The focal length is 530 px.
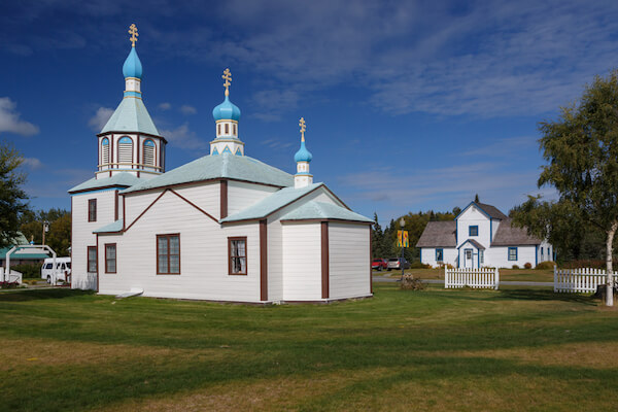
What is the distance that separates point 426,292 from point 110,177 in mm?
20241

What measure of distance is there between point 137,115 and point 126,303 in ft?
47.8

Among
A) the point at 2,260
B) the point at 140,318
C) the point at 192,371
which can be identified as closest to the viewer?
the point at 192,371

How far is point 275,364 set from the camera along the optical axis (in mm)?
9906

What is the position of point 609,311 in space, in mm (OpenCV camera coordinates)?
(10484, 3686, 18359)

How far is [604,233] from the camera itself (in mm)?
20859

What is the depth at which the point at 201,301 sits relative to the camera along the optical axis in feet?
76.5

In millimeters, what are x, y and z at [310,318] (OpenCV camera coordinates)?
(52, 3771, 17578)

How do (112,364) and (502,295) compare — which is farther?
(502,295)

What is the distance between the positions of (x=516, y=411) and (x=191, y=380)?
504 centimetres

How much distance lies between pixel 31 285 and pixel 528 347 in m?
38.5

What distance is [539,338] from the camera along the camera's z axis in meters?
12.7

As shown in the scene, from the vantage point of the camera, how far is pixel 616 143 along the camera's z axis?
1881 centimetres

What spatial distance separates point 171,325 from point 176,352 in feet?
16.5

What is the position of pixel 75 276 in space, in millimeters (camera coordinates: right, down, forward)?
(-14587, 4411, 32875)

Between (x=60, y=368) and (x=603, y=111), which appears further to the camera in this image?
(x=603, y=111)

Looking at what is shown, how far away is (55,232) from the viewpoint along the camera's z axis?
3059 inches

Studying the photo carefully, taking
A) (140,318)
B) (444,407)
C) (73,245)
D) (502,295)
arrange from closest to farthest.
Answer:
(444,407)
(140,318)
(502,295)
(73,245)

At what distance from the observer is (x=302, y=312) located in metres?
19.0

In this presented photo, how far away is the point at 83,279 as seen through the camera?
106ft

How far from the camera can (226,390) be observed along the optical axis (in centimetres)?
814

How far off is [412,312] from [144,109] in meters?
23.4
